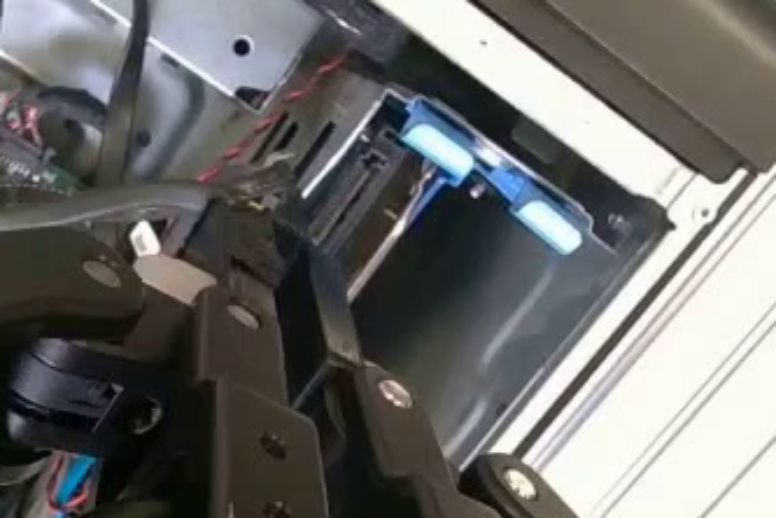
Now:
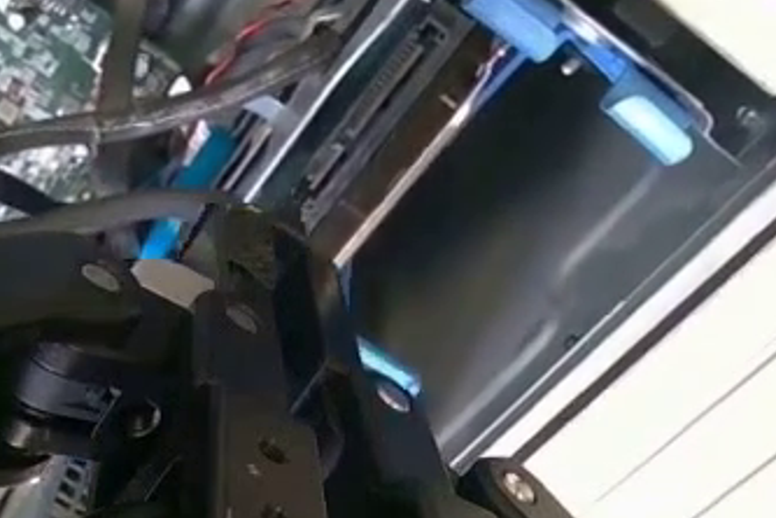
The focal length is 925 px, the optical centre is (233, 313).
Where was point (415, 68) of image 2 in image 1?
[364, 188]
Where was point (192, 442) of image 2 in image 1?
on the gripper
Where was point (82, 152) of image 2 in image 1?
hidden
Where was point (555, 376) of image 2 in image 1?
[494, 436]
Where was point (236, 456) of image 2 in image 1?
on the gripper
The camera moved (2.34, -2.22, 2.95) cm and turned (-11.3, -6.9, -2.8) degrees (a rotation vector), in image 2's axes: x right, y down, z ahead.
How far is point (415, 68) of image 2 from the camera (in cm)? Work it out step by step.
Match in image 1: (364, 188)
Lens distortion: small
With the camera's turn undone = (364, 188) rotated by (11.3, 6.9, 2.8) degrees = (501, -1)
Shift in x = 501 - 415 = 86 px
Pixels from centre = 501 - 233 = 268 px
Depth = (focal length * move right - pixels from centre * move ahead) / shift = (925 * 2.34 - 268 * 2.95) / 86 = (2164.5 - 790.6) / 86 = 1373.9 / 86 = 16.0 cm
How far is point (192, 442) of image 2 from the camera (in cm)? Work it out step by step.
Match in image 1: it moves with the camera, so can't triangulate
Estimated depth: about 9.1 cm
